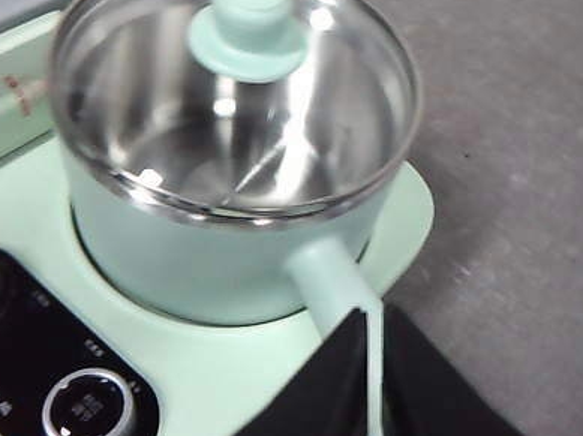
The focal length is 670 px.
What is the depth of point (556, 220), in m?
0.47
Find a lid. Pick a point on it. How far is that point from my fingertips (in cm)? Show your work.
Where the fingertips would meet: at (377, 329), depth ≈ 12.3 cm
Lid: at (304, 120), depth ≈ 34.0 cm
Ahead = object depth − fingertip depth = 34.0 − 12.3 = 21.7 cm
Right of the fingertips ≈ -3.5 cm
Down from the fingertips ≈ -5.3 cm
Straight-line distance = √(ahead² + right² + down²) = √(21.7² + (-3.5)² + (-5.3)²) = 22.6 cm
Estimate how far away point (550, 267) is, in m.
0.45
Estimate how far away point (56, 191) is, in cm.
33.6
